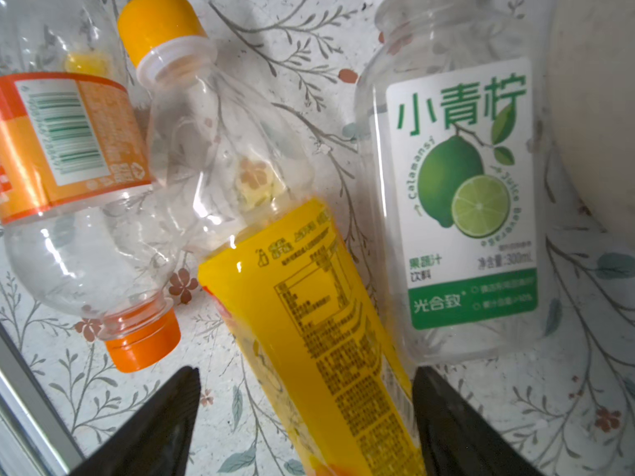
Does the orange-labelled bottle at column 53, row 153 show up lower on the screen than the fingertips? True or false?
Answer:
False
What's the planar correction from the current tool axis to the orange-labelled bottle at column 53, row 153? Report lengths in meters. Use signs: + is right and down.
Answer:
(-0.086, -0.065)
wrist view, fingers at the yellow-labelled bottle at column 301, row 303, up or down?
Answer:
up
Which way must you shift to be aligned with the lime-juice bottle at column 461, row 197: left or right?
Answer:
right
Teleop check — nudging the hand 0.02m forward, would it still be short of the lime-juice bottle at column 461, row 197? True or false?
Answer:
True
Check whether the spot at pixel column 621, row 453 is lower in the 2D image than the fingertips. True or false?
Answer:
True
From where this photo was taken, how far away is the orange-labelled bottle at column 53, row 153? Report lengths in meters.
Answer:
0.096
